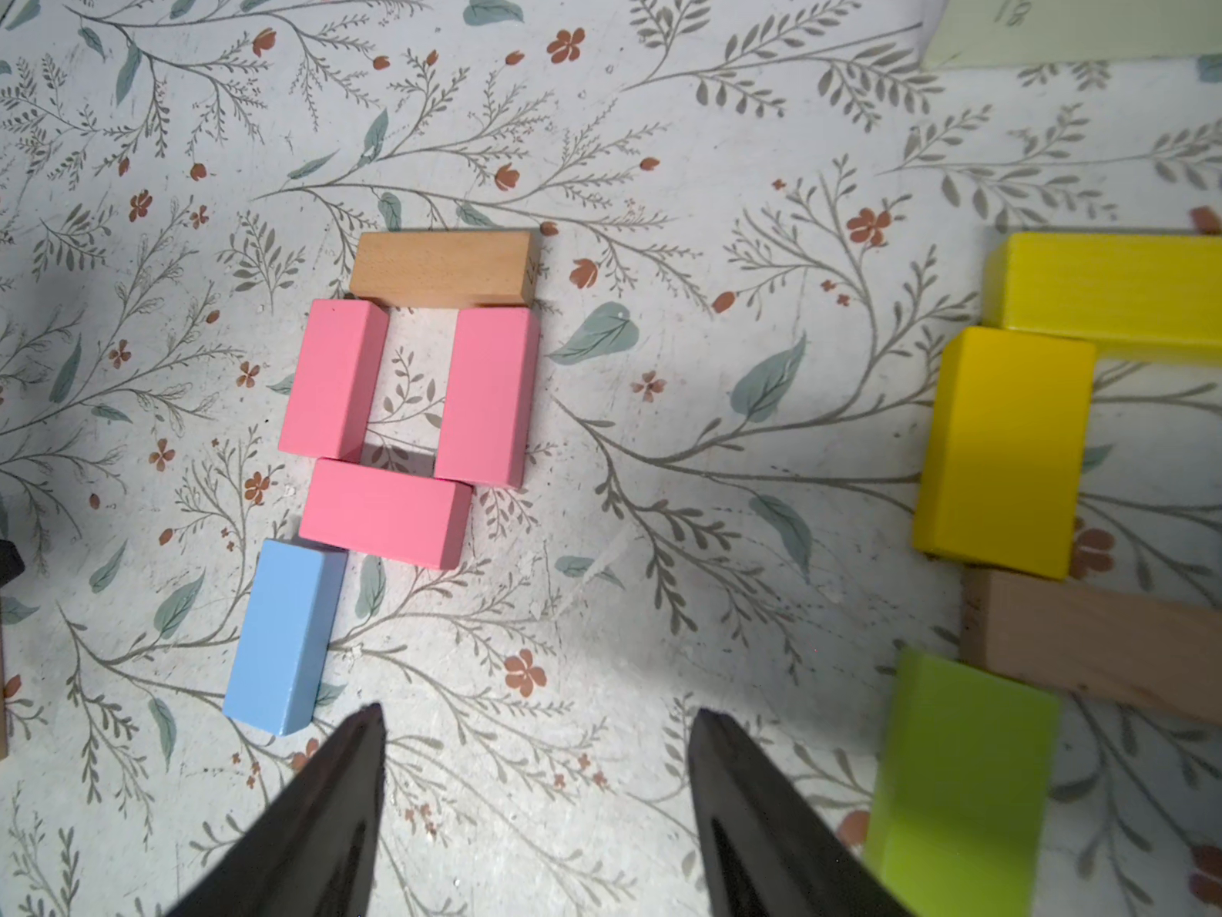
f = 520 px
Find the true width of the blue brick @ (287, 637). Answer in mm. Just the number.

32

Is the pink brick @ (334, 377) more than 20 mm in width? Return a boolean.

true

Of the yellow brick @ (1003, 448) and the tan brick @ (442, 268), which lies nearer to the camera?

yellow brick

Please identify which of the tan bar @ (1132, 657) and the blue brick @ (287, 637) is nearest the camera.

tan bar

how far apart the yellow bar @ (1155, 297) and the blue brick @ (287, 637)
Answer in mm. Just the number.

279

closer to camera: the lime brick @ (963, 784) or the pink brick @ (334, 377)?

lime brick

Let me know the length of the pink brick @ (334, 377). Answer in mm. Just the number.

60

